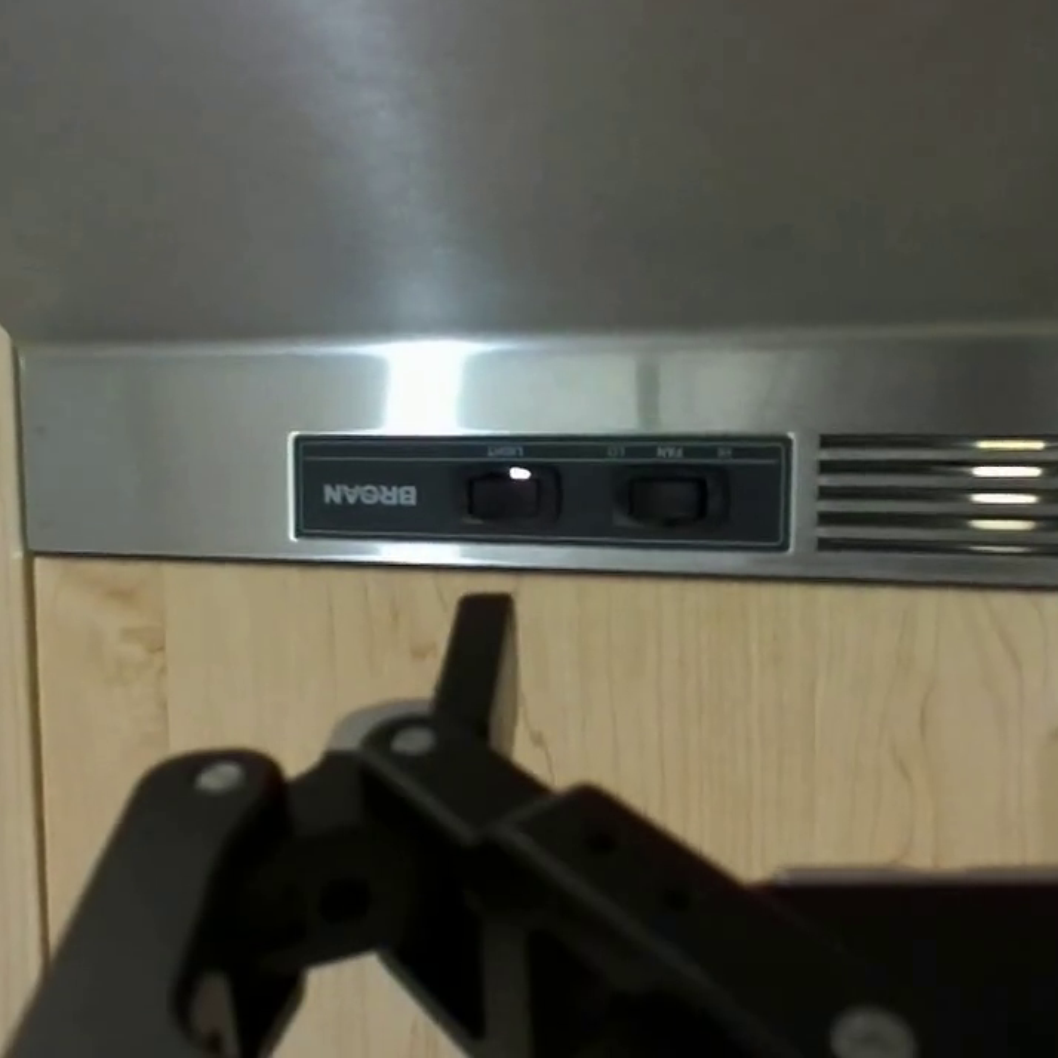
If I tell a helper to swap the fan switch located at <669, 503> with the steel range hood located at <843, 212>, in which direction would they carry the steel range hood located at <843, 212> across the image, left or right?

left

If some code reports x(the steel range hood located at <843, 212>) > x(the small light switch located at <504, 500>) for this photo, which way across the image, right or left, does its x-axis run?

right

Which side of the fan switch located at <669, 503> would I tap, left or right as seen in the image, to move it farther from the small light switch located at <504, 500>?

left

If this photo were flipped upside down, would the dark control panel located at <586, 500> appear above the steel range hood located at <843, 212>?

yes

